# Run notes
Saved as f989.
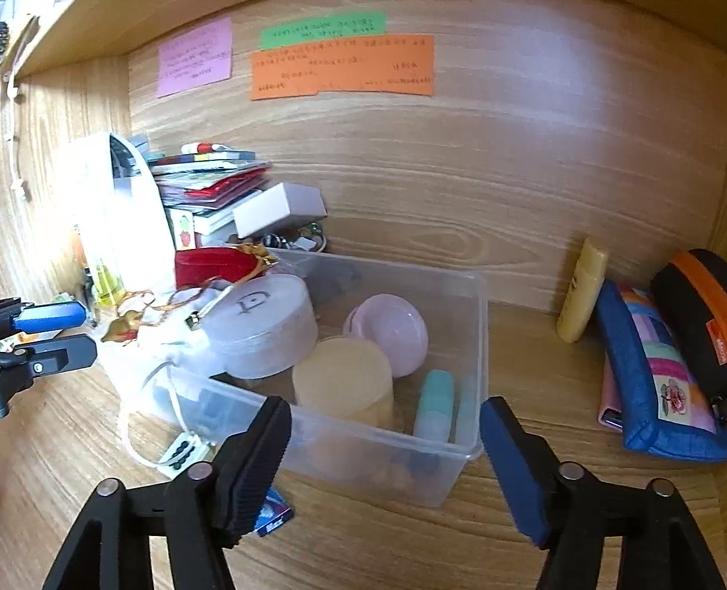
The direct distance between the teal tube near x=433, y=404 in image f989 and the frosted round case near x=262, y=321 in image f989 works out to 12.9 centimetres.
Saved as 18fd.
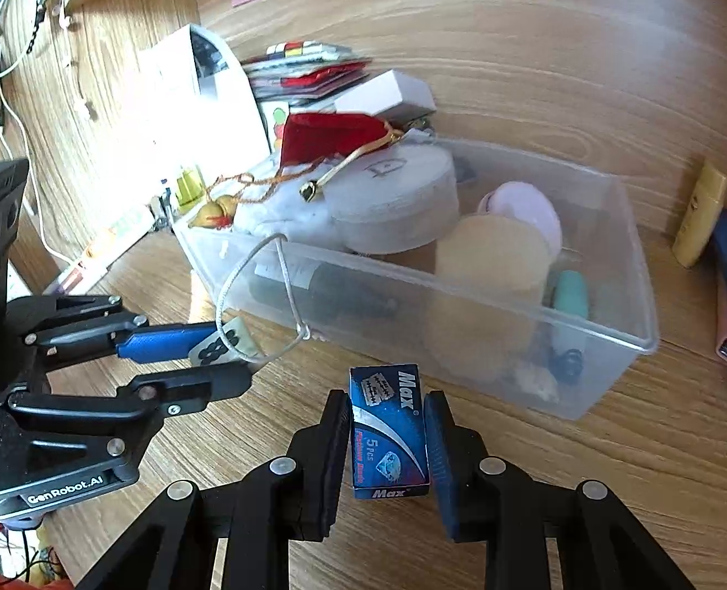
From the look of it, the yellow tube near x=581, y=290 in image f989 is 26.5 centimetres from the camera.
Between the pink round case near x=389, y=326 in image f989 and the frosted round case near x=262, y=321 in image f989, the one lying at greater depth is the pink round case.
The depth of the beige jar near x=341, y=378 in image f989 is 17.2 centimetres.
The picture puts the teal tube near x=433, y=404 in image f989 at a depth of 22.3 centimetres.
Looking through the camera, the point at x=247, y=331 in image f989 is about 16.6 centimetres away.
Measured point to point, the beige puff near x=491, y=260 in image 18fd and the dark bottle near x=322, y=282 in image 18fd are 7.8 centimetres apart.
